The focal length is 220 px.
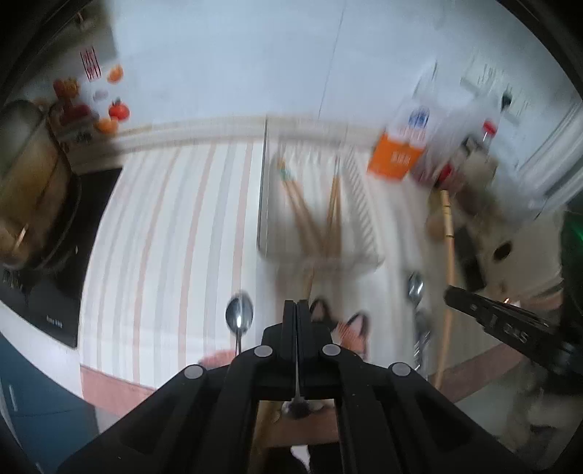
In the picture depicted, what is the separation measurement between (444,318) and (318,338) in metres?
0.369

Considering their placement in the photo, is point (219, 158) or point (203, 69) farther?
point (219, 158)

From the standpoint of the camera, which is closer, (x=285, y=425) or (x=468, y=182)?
(x=285, y=425)

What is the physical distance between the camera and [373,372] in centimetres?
6.4

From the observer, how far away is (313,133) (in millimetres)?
431

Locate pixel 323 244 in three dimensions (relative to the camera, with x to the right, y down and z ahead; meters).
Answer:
(0.049, -0.005, 0.356)

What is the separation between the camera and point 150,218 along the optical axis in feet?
1.123

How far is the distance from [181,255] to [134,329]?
14.5 cm

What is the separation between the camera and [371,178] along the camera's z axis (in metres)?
0.431

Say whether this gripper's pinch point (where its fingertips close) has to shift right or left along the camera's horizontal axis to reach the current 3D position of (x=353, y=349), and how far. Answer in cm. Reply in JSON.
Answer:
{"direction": "right", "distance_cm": 8.9}

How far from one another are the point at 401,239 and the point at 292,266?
210 millimetres

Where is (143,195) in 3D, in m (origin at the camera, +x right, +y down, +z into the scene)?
(-0.292, -0.100, 0.359)

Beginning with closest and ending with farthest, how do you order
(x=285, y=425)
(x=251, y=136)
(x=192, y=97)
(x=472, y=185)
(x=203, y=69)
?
(x=285, y=425) → (x=203, y=69) → (x=472, y=185) → (x=192, y=97) → (x=251, y=136)

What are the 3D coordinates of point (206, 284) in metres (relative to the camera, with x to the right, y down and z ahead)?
(-0.128, 0.054, 0.312)

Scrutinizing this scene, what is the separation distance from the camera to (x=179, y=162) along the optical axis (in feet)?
1.310

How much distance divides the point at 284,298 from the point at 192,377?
26.1 cm

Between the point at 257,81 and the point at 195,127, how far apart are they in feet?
0.544

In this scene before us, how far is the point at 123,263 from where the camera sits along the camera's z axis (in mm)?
304

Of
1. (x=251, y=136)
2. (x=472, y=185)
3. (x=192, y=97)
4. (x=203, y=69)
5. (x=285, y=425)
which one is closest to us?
(x=285, y=425)

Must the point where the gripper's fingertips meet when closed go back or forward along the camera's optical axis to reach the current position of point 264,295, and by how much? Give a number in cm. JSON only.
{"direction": "forward", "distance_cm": 18.5}

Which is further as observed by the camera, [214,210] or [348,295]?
[214,210]

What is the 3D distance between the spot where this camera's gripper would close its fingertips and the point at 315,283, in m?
0.204

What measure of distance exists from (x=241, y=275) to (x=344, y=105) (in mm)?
372

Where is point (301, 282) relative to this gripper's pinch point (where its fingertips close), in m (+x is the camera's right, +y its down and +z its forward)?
(0.014, 0.017, 0.199)

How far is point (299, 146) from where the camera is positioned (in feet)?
1.441

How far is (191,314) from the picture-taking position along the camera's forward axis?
0.291 metres

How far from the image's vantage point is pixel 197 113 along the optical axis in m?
0.372
